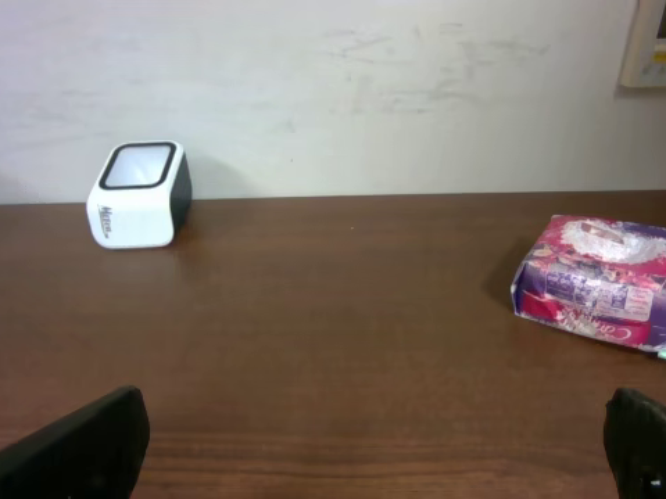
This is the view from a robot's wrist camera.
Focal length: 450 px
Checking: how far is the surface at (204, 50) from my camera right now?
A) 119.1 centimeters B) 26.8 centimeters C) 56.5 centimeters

C

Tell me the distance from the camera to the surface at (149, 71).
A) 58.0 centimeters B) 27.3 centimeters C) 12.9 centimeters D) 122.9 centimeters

A

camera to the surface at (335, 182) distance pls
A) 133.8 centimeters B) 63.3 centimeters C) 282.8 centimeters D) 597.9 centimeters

B

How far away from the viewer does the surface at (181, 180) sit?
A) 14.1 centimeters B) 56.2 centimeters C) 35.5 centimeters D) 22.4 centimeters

B

